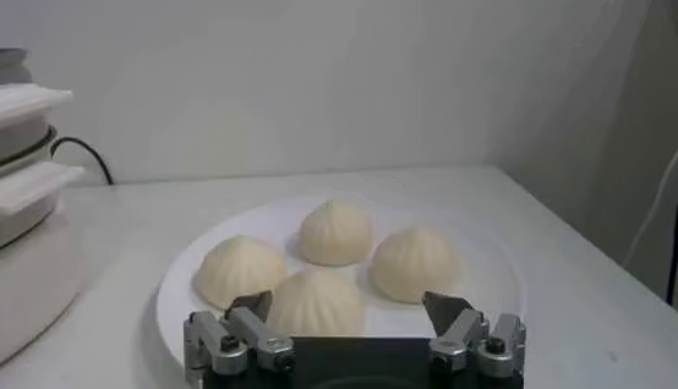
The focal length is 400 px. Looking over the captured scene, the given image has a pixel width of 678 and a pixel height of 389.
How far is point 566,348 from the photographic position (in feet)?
1.006

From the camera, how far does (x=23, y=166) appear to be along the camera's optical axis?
297 mm

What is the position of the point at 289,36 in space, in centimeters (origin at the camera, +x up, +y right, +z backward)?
(22.6, -7.1, -57.7)

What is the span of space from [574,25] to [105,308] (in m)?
0.711

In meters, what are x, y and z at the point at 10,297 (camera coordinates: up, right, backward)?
(-0.078, -0.248, -0.293)

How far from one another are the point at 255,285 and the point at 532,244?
1.028 ft

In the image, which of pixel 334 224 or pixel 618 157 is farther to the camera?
pixel 618 157

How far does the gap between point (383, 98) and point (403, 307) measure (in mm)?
374

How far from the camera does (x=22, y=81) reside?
0.307m

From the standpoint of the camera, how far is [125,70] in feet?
1.900

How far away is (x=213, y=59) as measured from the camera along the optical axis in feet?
1.908

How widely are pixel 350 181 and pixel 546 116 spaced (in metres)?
0.336

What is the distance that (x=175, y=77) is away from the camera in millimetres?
588

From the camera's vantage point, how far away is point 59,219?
0.352 metres

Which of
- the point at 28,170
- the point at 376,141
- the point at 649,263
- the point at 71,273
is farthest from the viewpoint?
the point at 649,263

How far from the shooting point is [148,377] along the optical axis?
11.48 inches

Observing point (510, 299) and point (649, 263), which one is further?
point (649, 263)

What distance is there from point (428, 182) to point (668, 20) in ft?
1.396

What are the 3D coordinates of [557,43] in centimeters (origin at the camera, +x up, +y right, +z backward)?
(22.7, 32.8, -61.2)

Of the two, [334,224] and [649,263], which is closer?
[334,224]

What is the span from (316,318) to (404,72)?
0.442 m

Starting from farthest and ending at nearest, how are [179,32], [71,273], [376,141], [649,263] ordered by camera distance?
[649,263] > [376,141] > [179,32] > [71,273]

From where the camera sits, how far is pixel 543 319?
33.6cm
